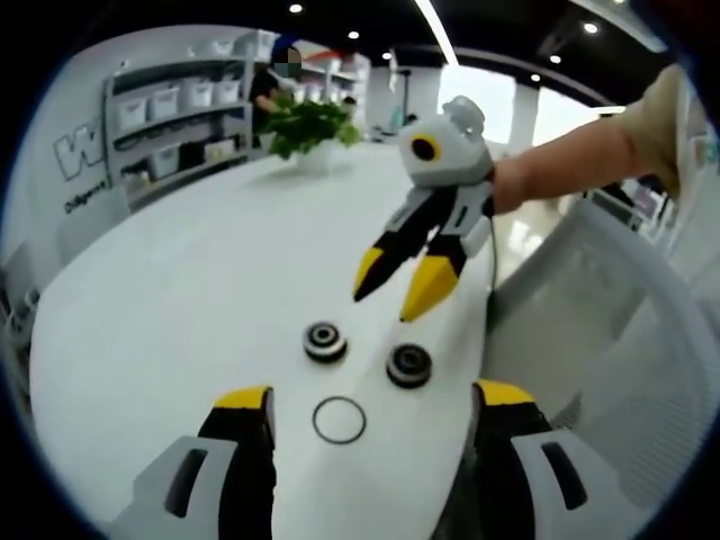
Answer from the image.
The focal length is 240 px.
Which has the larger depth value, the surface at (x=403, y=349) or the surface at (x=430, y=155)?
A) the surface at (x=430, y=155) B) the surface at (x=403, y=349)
B

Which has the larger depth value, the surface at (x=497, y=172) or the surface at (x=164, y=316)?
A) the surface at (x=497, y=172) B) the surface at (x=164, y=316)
B

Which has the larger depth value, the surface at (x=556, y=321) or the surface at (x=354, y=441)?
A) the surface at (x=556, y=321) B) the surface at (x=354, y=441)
A

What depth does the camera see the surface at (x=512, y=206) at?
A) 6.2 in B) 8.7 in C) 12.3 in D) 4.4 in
B

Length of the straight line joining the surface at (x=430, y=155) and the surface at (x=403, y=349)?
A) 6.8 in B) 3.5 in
A

